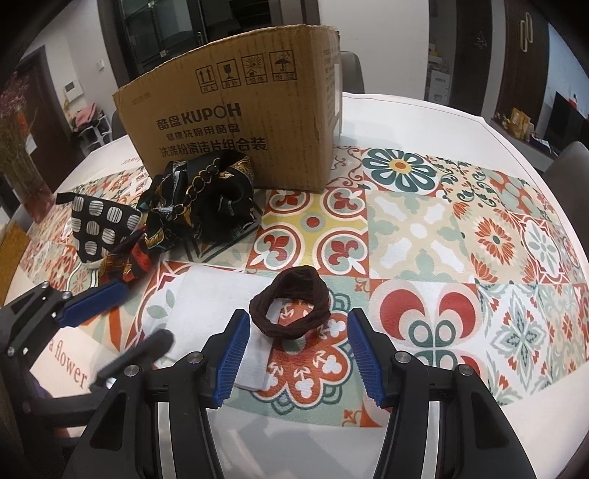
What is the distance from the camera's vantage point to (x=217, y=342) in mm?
88

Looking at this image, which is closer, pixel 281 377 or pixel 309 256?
pixel 281 377

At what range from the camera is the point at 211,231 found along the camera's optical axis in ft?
0.57

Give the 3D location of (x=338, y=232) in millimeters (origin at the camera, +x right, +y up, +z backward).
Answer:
(33, 17, -181)

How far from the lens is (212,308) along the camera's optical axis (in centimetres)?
15.0

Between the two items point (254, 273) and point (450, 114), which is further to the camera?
point (450, 114)

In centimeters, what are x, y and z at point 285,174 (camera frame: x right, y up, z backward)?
(-1.1, 7.2, -19.8)

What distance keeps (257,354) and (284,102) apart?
172 mm

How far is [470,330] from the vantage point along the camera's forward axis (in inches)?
4.66

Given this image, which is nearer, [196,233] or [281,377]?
[281,377]

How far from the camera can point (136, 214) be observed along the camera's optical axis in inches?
7.73

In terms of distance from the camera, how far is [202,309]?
15.0cm

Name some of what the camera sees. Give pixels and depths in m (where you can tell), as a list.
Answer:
- brown hair band (289, 303)
- white cloth (206, 294): 0.157 m

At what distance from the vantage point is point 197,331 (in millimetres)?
141

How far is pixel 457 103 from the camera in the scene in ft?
6.53

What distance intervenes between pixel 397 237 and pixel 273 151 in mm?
125

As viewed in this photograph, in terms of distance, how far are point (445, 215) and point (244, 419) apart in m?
0.23

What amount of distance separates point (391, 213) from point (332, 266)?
0.08 meters
